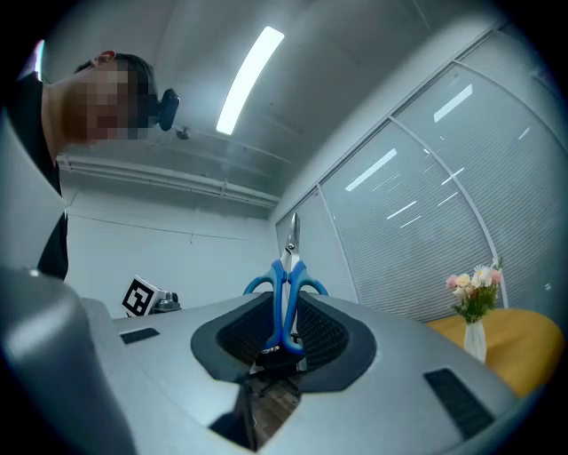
Q: distance between the spot at (338,190) and the spot at (383,258)?
A. 0.39 meters
B. 0.81 meters
C. 0.57 meters
B
Is the spot at (286,210) nearer to the camera than the spot at (383,258), or the other way round?
A. the spot at (286,210)
B. the spot at (383,258)
B
Please tell me the depth of the spot at (393,227) as seen from the camera.
A. 0.88 meters
B. 1.87 meters
A
Camera-to-spot at (369,256) range?
A. 2.01 meters
B. 1.01 meters
B
Which lies at a shorter distance from the camera: the spot at (338,190) or the spot at (286,146)?
A. the spot at (338,190)
B. the spot at (286,146)
A
The spot at (286,210) from the spot at (235,155), distance?
A. 1.43 meters
B. 0.61 meters
C. 0.93 meters
D. 0.40 meters
A
How much is the distance from the spot at (369,256) to the spot at (286,146)?
A. 4.38 meters
B. 2.20 meters
B
